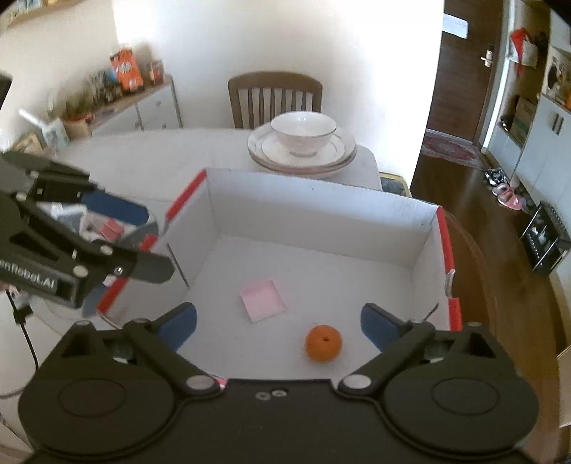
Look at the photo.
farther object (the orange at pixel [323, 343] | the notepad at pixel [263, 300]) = the notepad
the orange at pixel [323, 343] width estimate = 3.6 cm
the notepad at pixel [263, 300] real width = 4.3 cm
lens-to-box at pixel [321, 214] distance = 30.4 cm
